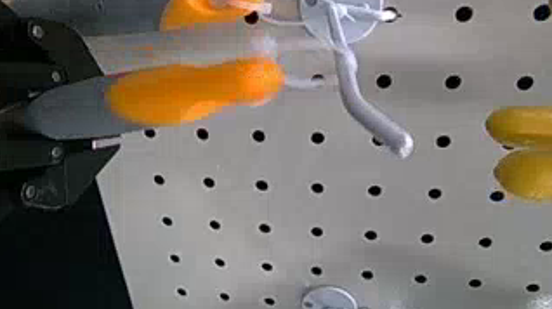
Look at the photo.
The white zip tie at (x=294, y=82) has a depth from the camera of 17.3 centimetres.
